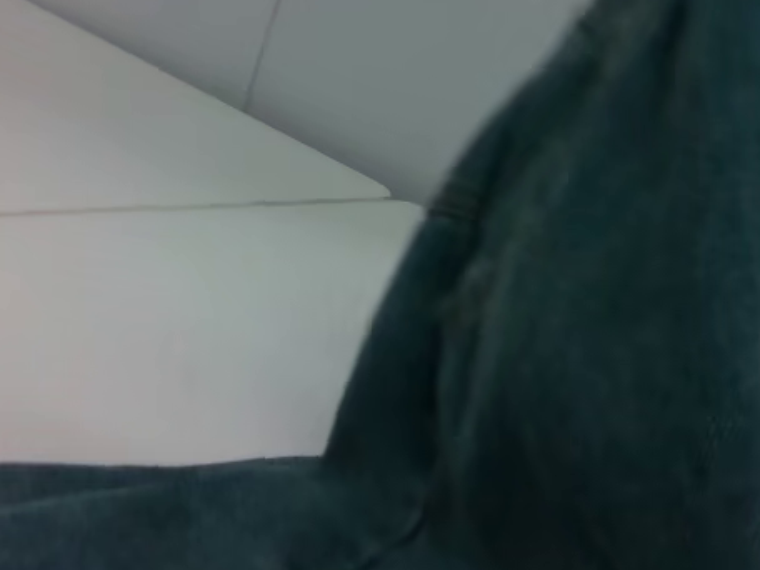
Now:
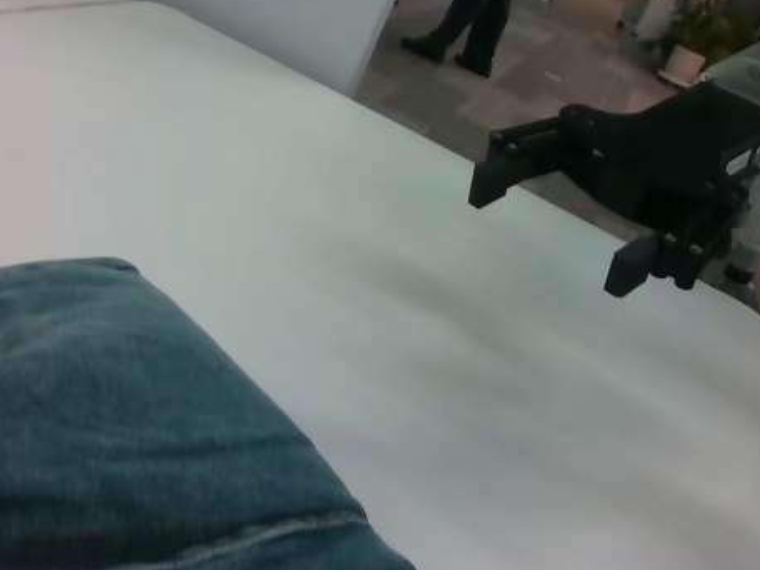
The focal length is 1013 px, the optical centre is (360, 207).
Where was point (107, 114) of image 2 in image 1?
[333, 324]
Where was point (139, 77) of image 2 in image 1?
[381, 281]
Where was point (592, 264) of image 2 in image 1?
out of view
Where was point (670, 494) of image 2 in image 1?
out of view
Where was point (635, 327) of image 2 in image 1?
out of view
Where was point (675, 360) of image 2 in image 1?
out of view
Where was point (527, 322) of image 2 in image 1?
out of view
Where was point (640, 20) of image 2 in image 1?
out of view
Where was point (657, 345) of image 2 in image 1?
out of view
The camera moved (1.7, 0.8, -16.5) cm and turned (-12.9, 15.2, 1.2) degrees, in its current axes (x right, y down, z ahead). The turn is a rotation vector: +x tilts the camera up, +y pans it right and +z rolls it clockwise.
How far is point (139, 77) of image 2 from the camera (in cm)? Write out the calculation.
Same point in image 1: (381, 281)
Lens distortion: small
Without the rotation = (381, 281) rotated by (12.9, -15.2, -1.2) degrees = (104, 51)
Shift in x = 104 - 139 = -35 px
Pixels from centre = 104 - 360 = -256 px
Depth = (focal length · move right - pixels from centre · move ahead) / shift = (1013 · 1.7 - (-256) · (-16.5)) / (-35) = (1722.1 - 4224) / (-35) = -2501.9 / (-35) = 71.5 cm
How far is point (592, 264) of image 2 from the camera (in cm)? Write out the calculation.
Same point in image 1: out of view, so can't triangulate
Depth by eye ≈ 73.8 cm
